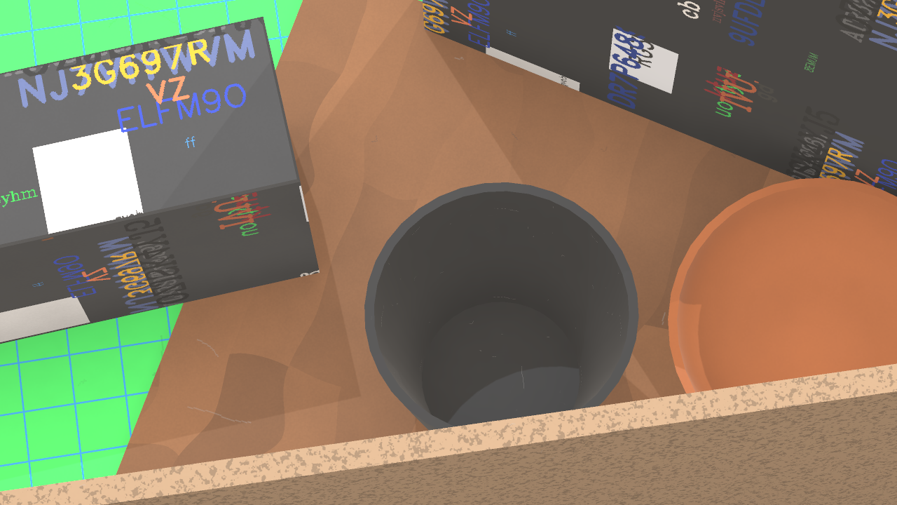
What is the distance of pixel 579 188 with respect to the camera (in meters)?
0.856

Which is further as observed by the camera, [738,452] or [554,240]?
[554,240]

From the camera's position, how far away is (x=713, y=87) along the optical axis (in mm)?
814

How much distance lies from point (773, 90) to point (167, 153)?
0.197 m

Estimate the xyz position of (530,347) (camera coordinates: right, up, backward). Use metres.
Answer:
(0.028, -0.032, -0.834)

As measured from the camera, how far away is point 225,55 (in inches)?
30.51

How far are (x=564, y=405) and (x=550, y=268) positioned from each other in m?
0.051

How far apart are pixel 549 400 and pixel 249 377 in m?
0.103

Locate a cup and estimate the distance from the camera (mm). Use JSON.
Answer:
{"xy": [500, 307], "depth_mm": 838}

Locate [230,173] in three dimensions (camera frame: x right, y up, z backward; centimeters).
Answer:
(-6.8, 2.5, -76.2)

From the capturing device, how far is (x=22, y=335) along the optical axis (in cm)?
83.8

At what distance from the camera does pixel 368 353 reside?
83.8cm

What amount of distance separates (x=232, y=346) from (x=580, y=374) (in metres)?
0.120

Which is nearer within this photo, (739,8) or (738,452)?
(738,452)

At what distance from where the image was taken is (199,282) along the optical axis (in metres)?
0.828

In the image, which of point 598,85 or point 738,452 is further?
point 598,85

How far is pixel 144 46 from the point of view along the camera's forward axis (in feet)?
2.547

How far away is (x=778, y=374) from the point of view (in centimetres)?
82.9
